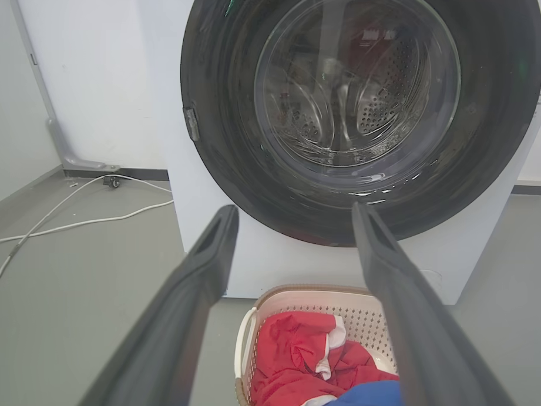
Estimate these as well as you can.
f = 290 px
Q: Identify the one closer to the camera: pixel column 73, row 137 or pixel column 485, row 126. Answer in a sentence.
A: Pixel column 485, row 126 is in front.
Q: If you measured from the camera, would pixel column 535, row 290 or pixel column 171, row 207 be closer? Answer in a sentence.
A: Pixel column 535, row 290 is the nearer one.
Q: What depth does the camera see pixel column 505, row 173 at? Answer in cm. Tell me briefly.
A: Roughly 43.5 centimeters.
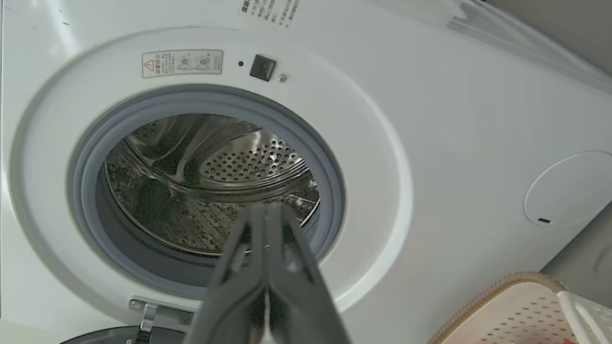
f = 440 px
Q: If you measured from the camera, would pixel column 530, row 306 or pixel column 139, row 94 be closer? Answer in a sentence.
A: Pixel column 139, row 94 is the nearer one.
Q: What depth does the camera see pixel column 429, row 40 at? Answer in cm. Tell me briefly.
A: Roughly 42.4 centimeters.
